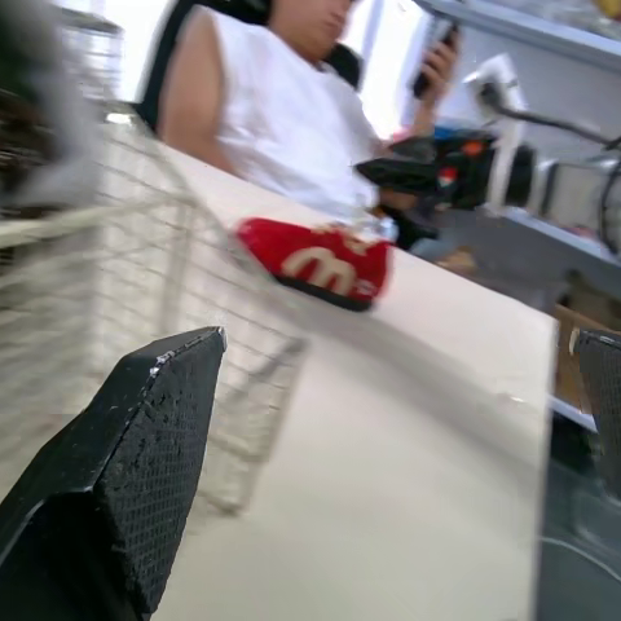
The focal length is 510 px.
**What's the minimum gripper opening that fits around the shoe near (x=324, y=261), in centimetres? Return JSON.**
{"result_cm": 6.4}

